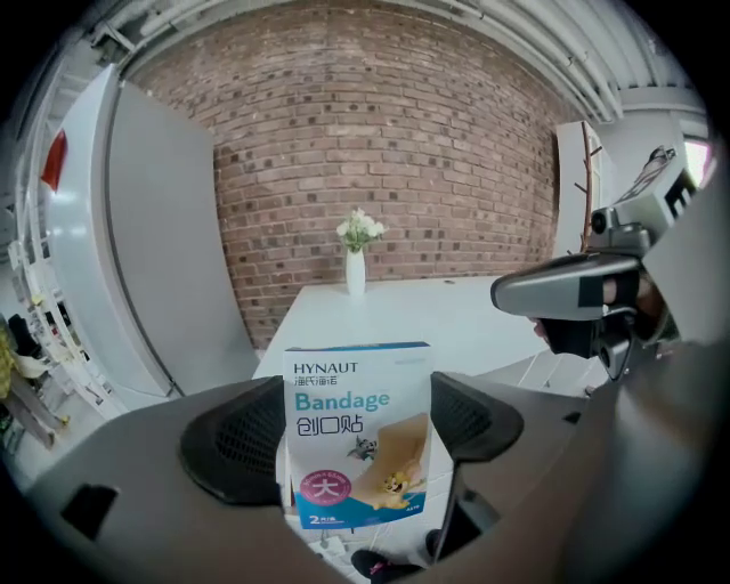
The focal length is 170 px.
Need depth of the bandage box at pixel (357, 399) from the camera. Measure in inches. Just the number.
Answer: 3.2
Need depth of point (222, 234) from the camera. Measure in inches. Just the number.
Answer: 27.1
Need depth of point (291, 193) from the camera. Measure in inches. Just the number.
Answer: 26.4
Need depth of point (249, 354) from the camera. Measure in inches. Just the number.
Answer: 32.7
